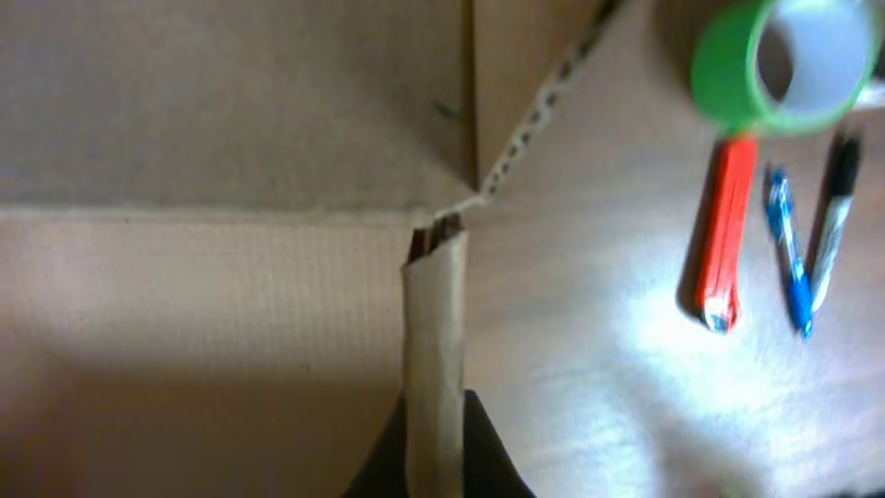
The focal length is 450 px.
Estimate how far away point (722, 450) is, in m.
0.389
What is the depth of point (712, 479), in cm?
39.3
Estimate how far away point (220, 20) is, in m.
0.130
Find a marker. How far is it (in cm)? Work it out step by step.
Pixel: (846, 158)
Endpoints: (819, 307), (851, 137)
Span in pixels = √((851 - 819)² + (307 - 137)²) = 173 px
True span ≈ 13.9 cm
Distance = focal length × true span / span in pixels = 450 × 13.9 / 173 = 36.2 cm
